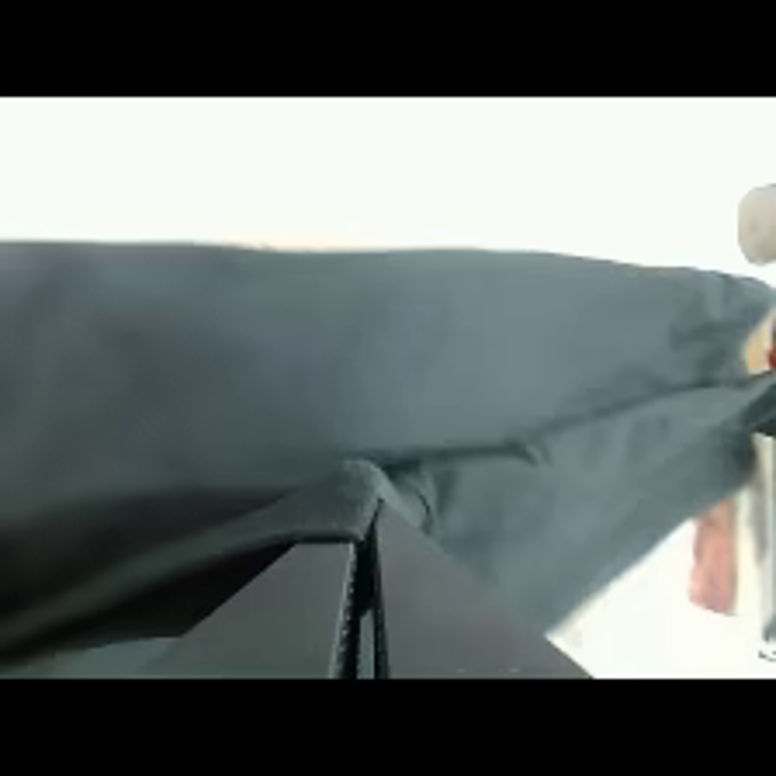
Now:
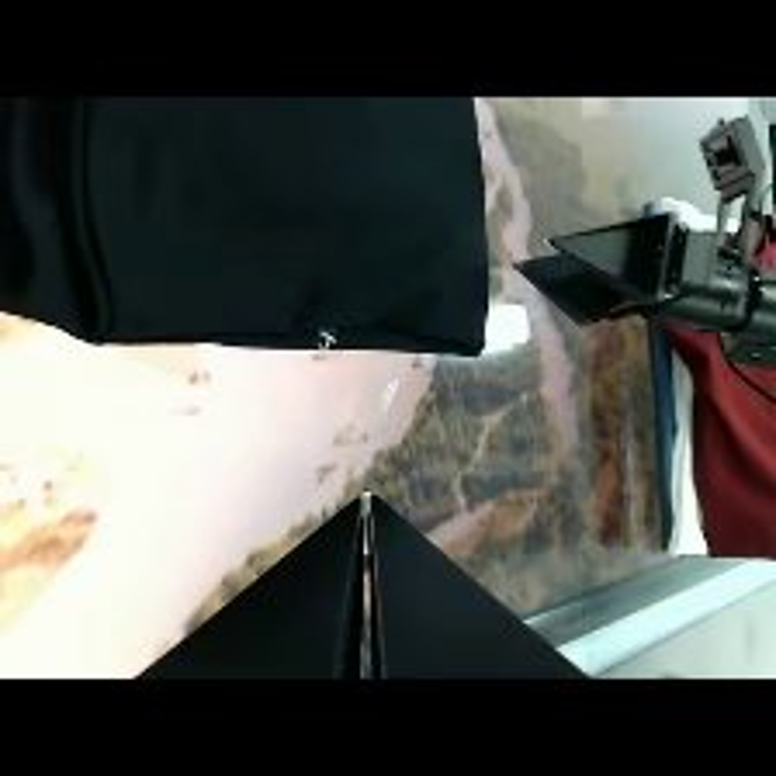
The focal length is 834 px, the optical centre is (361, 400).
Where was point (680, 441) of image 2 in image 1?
out of view
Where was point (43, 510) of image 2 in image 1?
out of view
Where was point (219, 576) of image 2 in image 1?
out of view
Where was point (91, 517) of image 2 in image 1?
out of view
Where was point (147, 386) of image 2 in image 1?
out of view
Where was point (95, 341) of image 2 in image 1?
out of view
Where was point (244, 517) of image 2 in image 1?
out of view
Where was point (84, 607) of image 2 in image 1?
out of view
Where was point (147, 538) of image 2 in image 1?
out of view
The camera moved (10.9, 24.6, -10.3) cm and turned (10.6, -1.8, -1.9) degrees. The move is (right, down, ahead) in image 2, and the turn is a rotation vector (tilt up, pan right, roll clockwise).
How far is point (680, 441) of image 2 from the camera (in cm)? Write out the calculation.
Match in image 1: out of view, so can't triangulate
Estimated depth ≈ 84.2 cm
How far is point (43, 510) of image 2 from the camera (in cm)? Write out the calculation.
Match in image 1: out of view, so can't triangulate
Estimated depth ≈ 39.7 cm
